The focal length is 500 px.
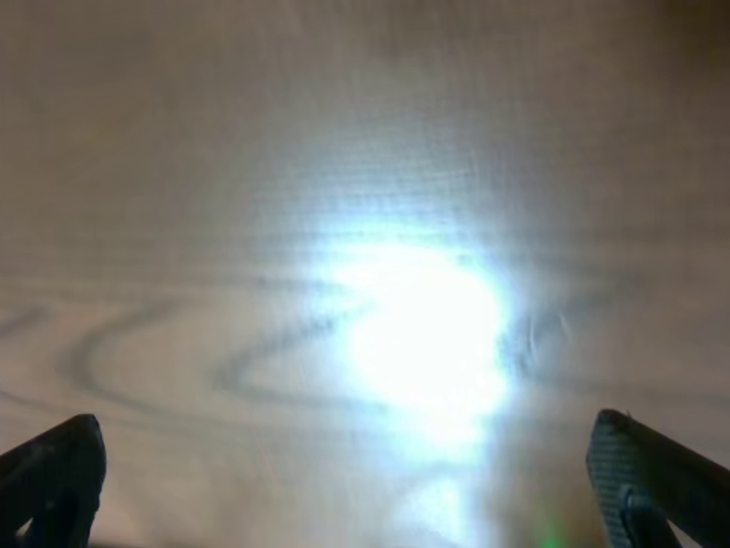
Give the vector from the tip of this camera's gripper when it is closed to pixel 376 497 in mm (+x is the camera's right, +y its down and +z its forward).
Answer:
(10, 84, 169)

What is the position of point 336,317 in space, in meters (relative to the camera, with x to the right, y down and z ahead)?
(-0.013, 0.019, 0.218)

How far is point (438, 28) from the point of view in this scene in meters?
0.159

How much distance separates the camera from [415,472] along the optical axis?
249 mm

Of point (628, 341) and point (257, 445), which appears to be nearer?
point (628, 341)

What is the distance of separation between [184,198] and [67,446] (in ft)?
0.464

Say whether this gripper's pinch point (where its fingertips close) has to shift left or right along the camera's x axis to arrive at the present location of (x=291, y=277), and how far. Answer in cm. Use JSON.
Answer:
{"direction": "left", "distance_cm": 2.8}

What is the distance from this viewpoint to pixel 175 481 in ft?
0.976

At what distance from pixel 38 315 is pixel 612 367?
0.927 ft

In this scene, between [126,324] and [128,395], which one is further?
[128,395]

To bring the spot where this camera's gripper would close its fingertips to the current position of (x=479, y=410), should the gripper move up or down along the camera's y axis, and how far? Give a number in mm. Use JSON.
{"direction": "down", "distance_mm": 26}

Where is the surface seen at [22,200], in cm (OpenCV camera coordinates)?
(-16.4, -3.5, 22.6)

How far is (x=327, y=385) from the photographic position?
0.775ft

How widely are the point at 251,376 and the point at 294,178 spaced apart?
0.107 m

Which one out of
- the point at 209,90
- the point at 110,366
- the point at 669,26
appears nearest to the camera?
the point at 669,26

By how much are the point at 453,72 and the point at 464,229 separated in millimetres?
56

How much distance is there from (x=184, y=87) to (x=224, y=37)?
26 mm

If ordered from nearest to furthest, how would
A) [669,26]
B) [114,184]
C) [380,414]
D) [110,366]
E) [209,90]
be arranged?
1. [669,26]
2. [209,90]
3. [114,184]
4. [380,414]
5. [110,366]

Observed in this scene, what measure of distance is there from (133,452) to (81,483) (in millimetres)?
238

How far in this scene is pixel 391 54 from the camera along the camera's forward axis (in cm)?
16.5

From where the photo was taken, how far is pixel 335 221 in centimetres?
19.7

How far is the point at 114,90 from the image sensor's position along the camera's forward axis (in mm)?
191

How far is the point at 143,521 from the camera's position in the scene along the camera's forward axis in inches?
12.82

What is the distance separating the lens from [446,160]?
17.8cm

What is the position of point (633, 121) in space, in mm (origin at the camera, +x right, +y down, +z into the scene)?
(85, -49, 160)

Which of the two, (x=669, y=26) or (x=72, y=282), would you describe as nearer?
(x=669, y=26)

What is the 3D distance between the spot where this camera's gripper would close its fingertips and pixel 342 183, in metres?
0.117
